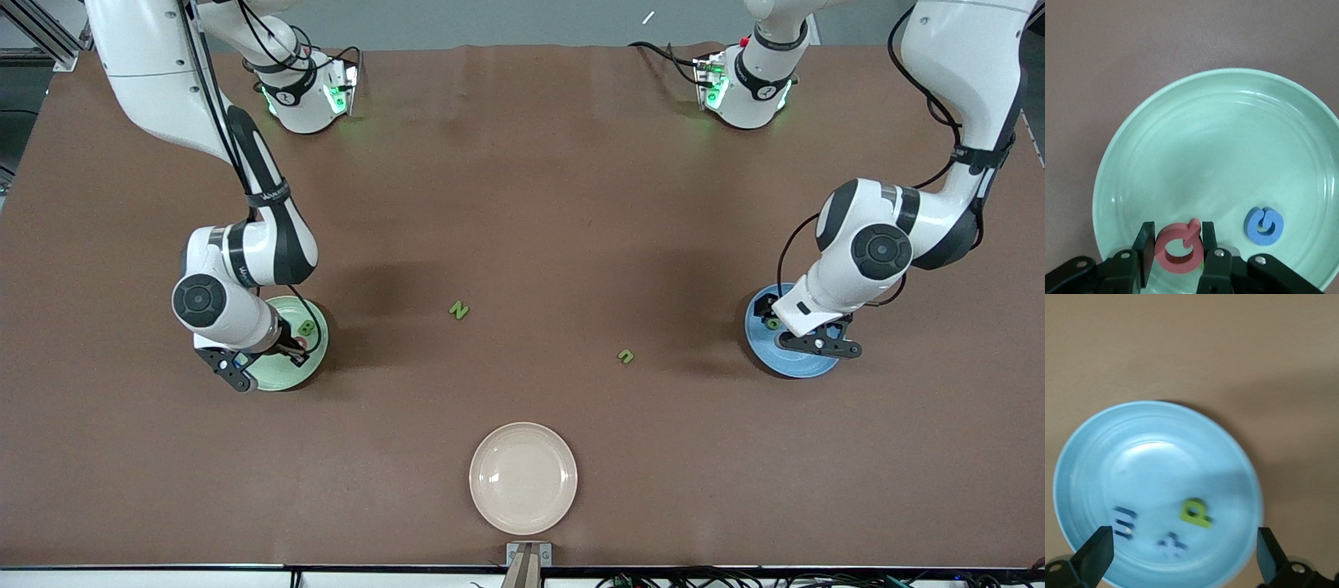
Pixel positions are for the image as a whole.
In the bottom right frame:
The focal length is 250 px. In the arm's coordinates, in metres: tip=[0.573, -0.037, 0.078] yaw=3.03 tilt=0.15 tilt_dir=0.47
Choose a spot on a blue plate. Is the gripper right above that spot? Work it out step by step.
Blue plate: at (1154, 457)
Going straight down, the gripper lands at: (1198, 500)
Gap right in the image ≈ -0.042 m
Gap up in the image ≈ 0.041 m
Image right, in the arm's axes = (cos(yaw), sin(yaw)) = (cos(3.03), sin(3.03)) = (-0.994, 0.111)
Image up, in the arm's axes = (-sin(yaw), cos(yaw)) = (-0.111, -0.994)
Move = gap right × image right + gap up × image up = -0.042 × (-0.994, 0.111) + 0.041 × (-0.111, -0.994) = (0.037, -0.045) m
Goal = tip + move = (0.573, -0.037) + (0.037, -0.045) = (0.610, -0.082) m
Length of the move = √(0.037² + (-0.045)²) = 0.058 m
Lined up (within 0.02 m)? 0.058 ≥ 0.02, so no
